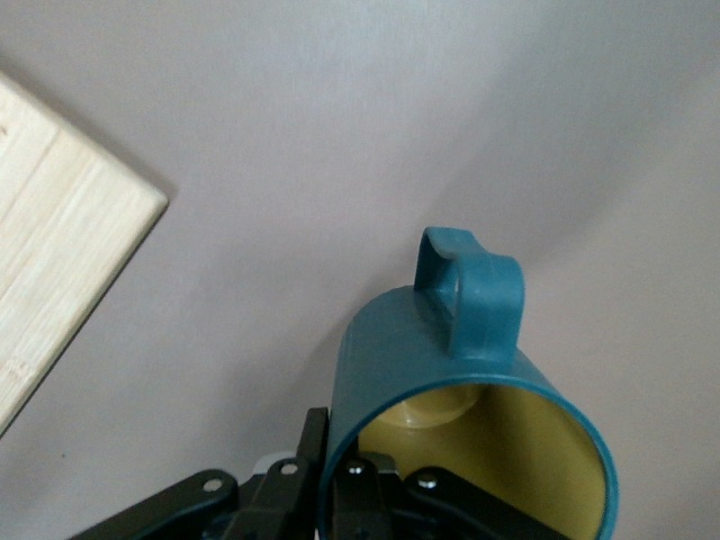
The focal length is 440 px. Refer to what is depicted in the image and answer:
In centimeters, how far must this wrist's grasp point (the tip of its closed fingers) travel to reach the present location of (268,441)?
16.9

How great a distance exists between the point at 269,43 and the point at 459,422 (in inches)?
8.89

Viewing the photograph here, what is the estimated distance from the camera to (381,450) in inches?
7.39

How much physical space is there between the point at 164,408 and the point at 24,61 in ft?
0.741

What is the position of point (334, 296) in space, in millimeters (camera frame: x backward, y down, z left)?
(-286, 16, 18)

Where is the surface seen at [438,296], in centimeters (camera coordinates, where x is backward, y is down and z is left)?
(-17.4, 1.0, -3.0)

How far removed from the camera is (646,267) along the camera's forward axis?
11.46 inches

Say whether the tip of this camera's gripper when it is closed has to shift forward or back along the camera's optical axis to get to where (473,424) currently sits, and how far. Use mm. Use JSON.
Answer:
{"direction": "forward", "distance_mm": 31}

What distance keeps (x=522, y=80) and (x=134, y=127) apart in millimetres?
230

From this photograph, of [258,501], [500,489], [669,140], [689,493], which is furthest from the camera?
[689,493]

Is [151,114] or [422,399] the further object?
[151,114]

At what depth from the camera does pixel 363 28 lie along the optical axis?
0.245m

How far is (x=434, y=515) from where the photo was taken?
0.101 metres

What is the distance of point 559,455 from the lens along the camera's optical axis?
0.465 feet

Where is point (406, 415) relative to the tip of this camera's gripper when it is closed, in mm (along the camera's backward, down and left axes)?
(-41, 8, -32)

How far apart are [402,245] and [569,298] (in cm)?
12.2

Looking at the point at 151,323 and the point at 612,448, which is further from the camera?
the point at 612,448

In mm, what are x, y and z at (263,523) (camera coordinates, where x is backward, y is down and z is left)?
(-88, 51, 20)

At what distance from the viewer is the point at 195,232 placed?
270 mm

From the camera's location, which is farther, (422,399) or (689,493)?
(689,493)

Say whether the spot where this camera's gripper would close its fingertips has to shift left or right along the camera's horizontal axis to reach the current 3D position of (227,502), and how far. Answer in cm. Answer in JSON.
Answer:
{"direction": "left", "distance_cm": 2.2}

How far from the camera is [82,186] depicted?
0.793 ft

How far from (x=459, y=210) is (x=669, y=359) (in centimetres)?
19.3

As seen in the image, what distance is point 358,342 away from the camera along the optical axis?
0.158 meters

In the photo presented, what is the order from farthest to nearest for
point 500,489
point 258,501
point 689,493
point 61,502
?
point 689,493 → point 61,502 → point 500,489 → point 258,501

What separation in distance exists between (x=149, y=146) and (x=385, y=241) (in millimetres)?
153

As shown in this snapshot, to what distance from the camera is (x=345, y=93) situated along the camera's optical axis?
0.254m
